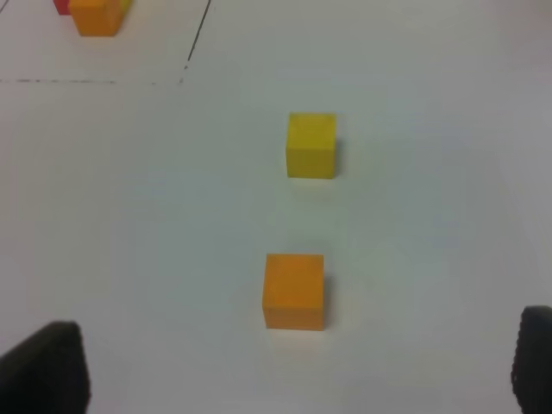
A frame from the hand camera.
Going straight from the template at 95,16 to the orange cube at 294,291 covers 400 mm.
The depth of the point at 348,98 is 508 mm.
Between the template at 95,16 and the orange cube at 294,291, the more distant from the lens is the template.
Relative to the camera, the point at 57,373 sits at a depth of 105 mm.
